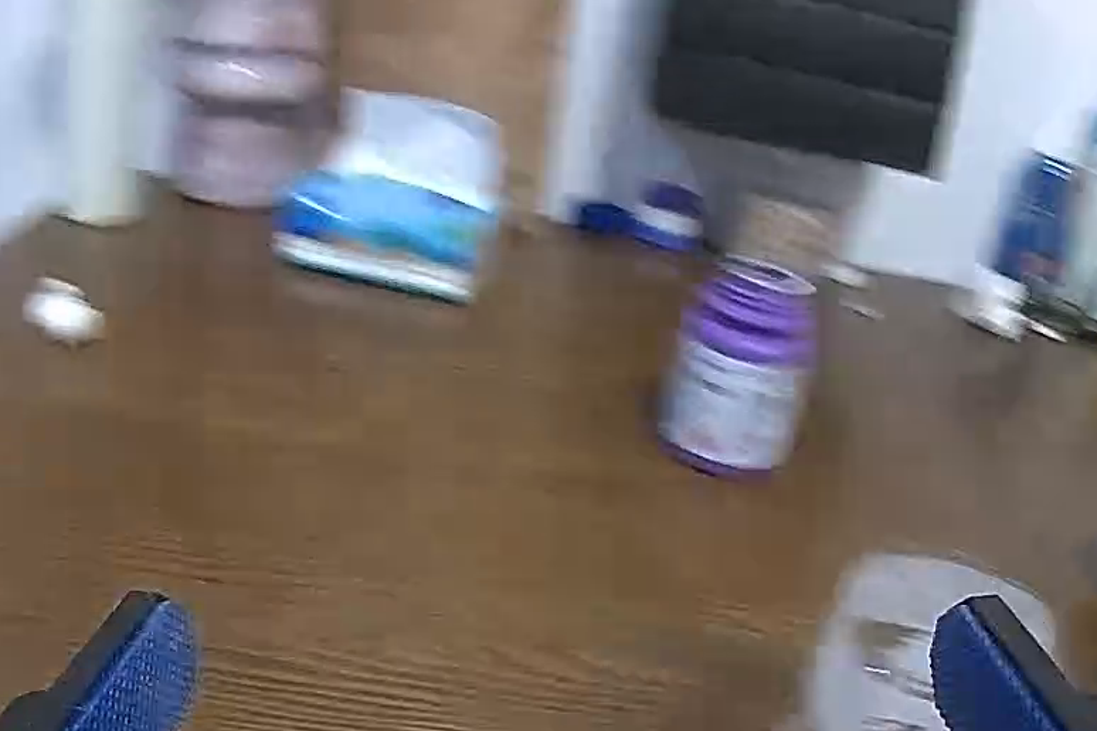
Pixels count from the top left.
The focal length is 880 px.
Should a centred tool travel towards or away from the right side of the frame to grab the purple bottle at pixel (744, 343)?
Towards
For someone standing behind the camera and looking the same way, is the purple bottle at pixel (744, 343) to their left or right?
Right
